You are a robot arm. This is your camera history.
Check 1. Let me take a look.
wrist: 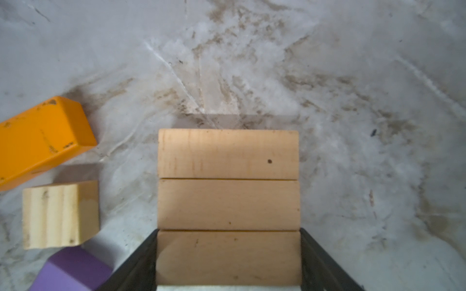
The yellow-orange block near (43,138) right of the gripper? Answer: no
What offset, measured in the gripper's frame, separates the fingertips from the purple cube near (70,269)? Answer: 3.2 in to the left, 0.2 in down and 0.5 in back
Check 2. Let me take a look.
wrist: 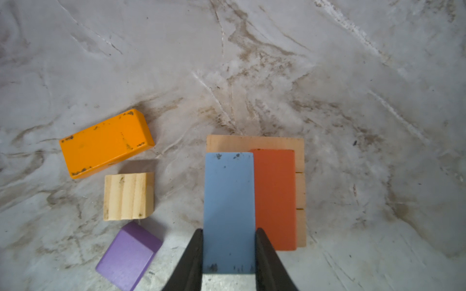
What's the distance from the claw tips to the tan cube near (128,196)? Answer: around 2.9 in
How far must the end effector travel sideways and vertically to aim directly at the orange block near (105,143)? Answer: 3.5 in to the left and 1.3 in up
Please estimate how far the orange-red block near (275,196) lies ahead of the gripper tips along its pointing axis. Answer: around 0.7 in
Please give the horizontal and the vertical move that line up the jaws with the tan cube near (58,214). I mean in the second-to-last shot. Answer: 3.5 in to the left and 0.7 in up
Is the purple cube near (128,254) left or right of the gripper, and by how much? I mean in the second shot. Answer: 2.6 in to the left
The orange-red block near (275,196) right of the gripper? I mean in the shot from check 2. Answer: yes
